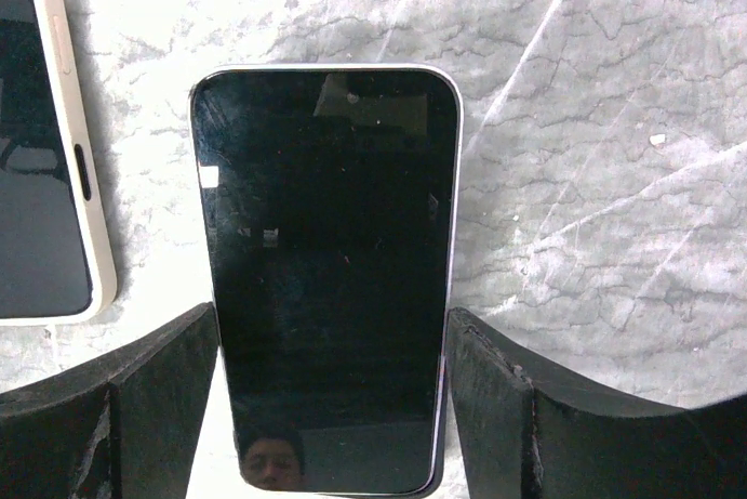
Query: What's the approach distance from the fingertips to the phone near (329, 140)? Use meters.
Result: I'd say 0.028 m.
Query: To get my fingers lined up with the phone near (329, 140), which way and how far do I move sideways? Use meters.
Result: Looks like 0.001 m to the left.
